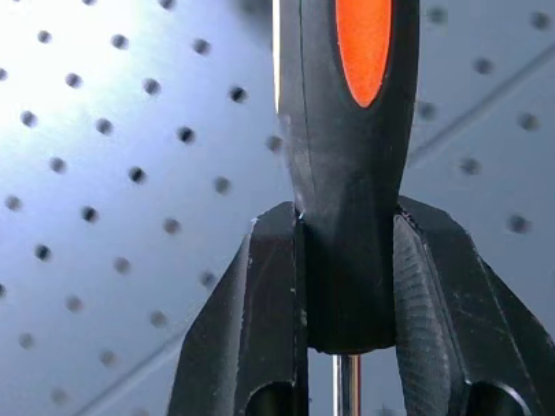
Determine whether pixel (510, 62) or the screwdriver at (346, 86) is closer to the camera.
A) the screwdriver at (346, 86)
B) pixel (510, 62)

A

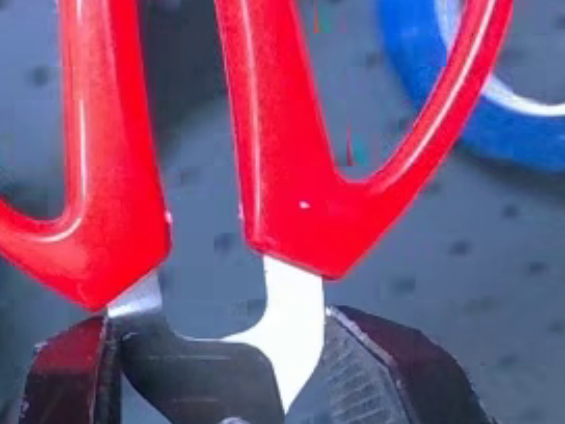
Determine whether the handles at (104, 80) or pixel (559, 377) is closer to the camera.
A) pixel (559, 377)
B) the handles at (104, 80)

B

